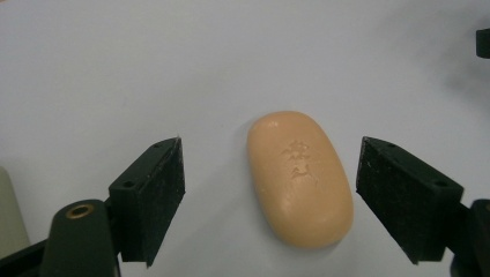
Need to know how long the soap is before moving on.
Around 0.088 meters.
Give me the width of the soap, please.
Around 0.055 meters.
